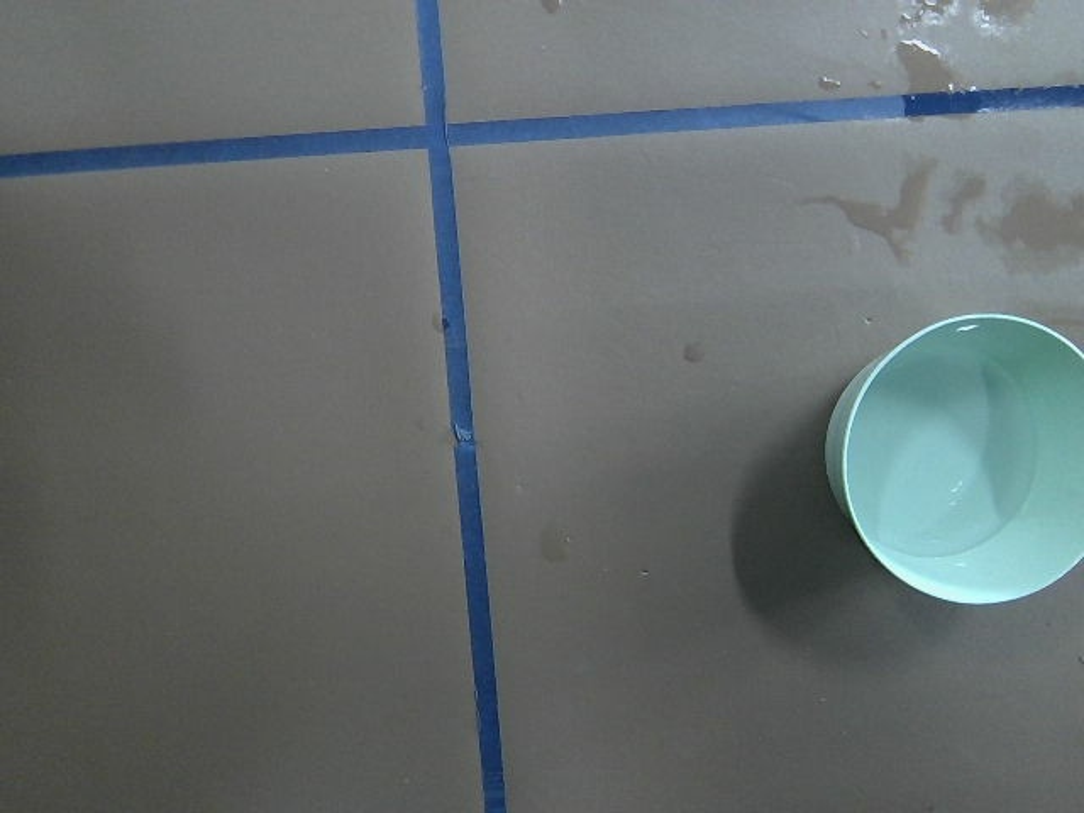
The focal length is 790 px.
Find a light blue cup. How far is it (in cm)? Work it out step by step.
Position in the image: (954, 449)
Opposite edges: (955, 319), (955, 600)
Apparent span = 600 - 319 = 281 px
Actual span ≈ 11.6 cm
Depth = focal length × actual span / apparent span = 790 × 11.6 / 281 = 32.6 cm
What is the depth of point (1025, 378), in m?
0.346
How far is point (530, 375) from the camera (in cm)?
35.1
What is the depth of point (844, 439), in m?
0.316
